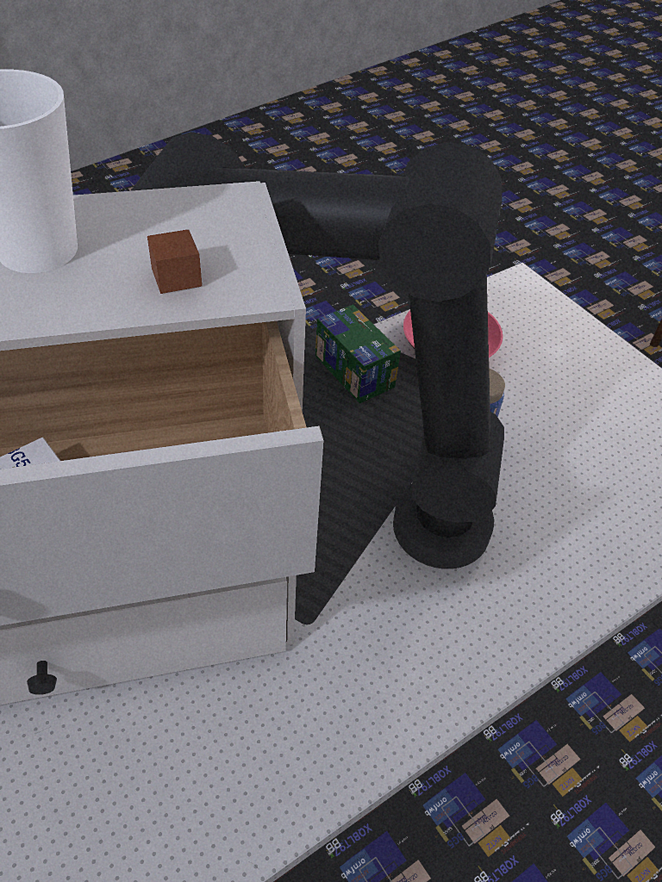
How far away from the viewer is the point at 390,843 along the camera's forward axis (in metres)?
1.620

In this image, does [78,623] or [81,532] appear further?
[78,623]

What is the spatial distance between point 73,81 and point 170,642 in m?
2.829

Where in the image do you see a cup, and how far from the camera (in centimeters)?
[34,175], 49.2 centimeters

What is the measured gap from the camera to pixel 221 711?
853 mm

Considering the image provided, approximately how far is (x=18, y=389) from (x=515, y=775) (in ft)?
4.934

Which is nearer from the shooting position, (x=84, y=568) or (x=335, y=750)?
(x=84, y=568)

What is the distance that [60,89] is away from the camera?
0.495 meters

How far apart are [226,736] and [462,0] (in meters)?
4.367

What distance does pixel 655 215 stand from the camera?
3243 mm

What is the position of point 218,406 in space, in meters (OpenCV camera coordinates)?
(-0.095, -0.030, 0.669)

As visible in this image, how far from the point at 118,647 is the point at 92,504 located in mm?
379

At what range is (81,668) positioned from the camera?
81.6 cm

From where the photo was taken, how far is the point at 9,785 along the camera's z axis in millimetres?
791

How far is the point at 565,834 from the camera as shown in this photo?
1650mm

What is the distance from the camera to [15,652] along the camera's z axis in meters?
0.763

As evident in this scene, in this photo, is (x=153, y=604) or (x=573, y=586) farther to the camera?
(x=573, y=586)

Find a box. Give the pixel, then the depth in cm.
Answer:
[357, 353], 112.7 cm

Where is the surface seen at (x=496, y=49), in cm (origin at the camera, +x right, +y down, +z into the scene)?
(89.6, -211.4, 425.2)
